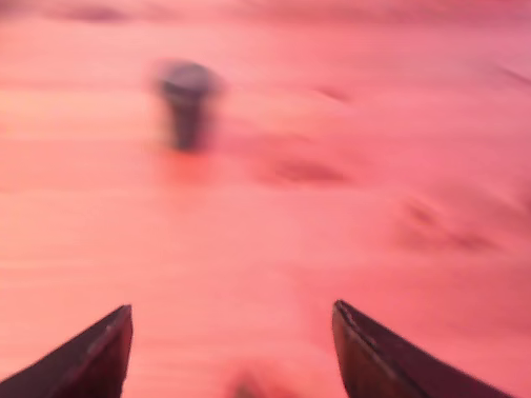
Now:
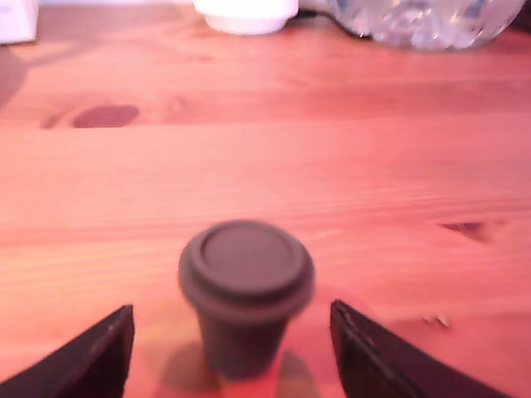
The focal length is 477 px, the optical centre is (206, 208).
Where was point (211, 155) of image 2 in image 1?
[179, 44]
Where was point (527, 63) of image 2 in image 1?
out of view
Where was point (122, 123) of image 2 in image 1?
[116, 21]
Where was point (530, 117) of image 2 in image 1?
[411, 32]
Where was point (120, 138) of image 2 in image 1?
[114, 30]
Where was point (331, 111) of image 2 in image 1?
[270, 21]
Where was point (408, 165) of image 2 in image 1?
[313, 57]
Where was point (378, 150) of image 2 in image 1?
[295, 47]
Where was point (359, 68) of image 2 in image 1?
out of view
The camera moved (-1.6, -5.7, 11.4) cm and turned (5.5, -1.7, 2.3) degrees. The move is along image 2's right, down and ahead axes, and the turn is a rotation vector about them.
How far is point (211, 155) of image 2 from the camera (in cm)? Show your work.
In image 1: (179, 44)
Lens distortion: small
With the camera's turn undone = (179, 44) rotated by (-5.5, 1.7, -2.3) degrees = (188, 95)
Disparity in y = 95 - 155 = -60 px
Pixels from centre = 95 - 208 = -113 px
Depth = (focal length * move down - pixels from centre * move ahead) / disparity = (477 * (-5.7) - (-113) * 11.4) / (-60) = (-2718.9 - (-1288.2)) / (-60) = -1430.7 / (-60) = 23.8 cm
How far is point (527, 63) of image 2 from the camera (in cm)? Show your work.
In image 1: out of view, so can't triangulate
Estimated depth ≈ 33.8 cm
